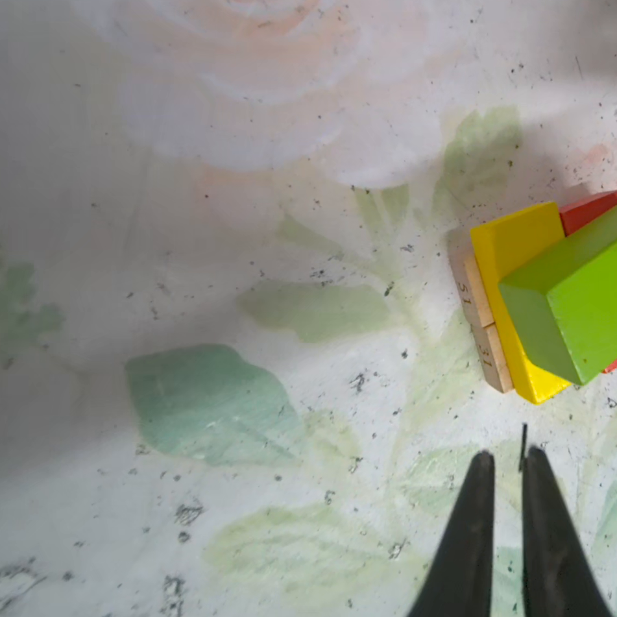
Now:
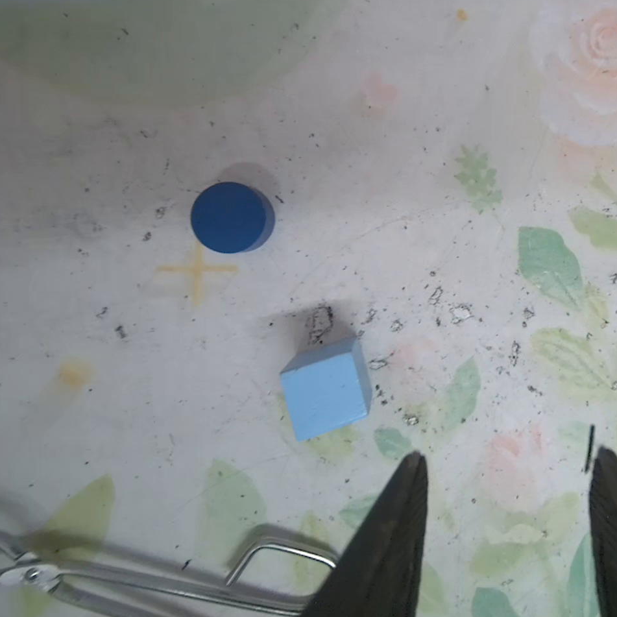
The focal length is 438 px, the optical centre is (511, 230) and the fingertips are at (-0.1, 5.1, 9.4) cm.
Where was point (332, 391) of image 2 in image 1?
out of view
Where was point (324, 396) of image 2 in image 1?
out of view
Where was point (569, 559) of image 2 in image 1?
out of view
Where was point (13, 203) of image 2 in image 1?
out of view
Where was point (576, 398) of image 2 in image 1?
[326, 605]
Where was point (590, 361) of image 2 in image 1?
[339, 535]
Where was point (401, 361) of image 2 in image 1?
out of view
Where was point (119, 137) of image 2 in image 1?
out of view
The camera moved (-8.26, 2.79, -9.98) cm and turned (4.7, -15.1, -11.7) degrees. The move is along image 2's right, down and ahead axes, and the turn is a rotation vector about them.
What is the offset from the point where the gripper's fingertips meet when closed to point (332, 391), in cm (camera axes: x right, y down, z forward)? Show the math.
Match in image 1: out of view, so can't triangulate
Depth by eye ≈ 19.1 cm
Right of the camera ≈ -7.8 cm
Down from the camera ≈ 6.6 cm
Offset = (right, down, depth) - fingertips = (-7.8, 6.6, 19.1) - (-0.1, 5.1, 9.4) = (-7.7, 1.5, 9.7) cm
If I closed now, would that point be between the fingertips? no
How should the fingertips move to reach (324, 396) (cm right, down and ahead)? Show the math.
Match in image 1: out of view, so can't triangulate
Depth by eye ≈ 19.0 cm
Right of the camera ≈ -8.1 cm
Down from the camera ≈ 6.7 cm
Offset = (right, down, depth) - fingertips = (-8.1, 6.7, 19.0) - (-0.1, 5.1, 9.4) = (-8.0, 1.6, 9.6) cm
If I closed now, would that point be between the fingertips? no
